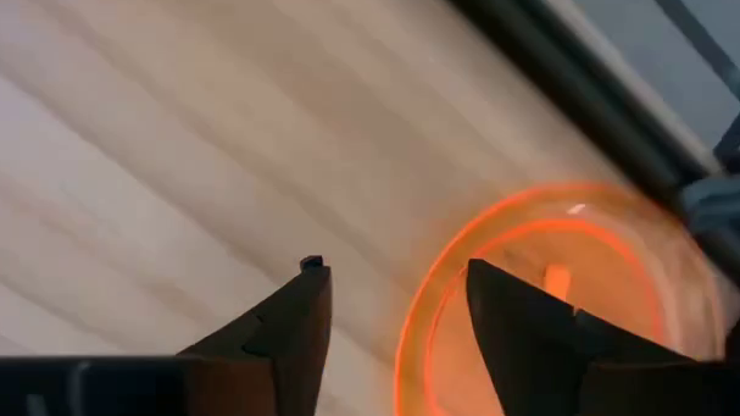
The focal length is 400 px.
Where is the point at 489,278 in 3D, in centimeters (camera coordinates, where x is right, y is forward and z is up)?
(2.8, 9.4, -1.7)

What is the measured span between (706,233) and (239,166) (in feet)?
0.71

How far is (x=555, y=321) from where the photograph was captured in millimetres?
71

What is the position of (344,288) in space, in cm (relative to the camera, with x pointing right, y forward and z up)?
(-1.0, 16.1, -3.2)

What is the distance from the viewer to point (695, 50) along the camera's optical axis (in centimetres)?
19.3

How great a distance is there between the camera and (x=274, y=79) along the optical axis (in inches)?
5.99

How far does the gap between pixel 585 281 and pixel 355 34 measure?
0.15 meters

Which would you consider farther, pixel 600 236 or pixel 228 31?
pixel 600 236

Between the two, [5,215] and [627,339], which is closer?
[627,339]

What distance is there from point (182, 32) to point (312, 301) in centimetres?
12.2

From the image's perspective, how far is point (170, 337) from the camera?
14.7 cm

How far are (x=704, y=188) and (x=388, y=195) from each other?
5.71 inches

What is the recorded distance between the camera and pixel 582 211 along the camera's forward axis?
0.596 feet

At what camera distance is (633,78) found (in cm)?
17.8

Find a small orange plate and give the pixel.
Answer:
(566, 290)

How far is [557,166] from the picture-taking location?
7.06 inches

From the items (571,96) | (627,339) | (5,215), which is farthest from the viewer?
(571,96)

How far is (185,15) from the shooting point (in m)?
0.14
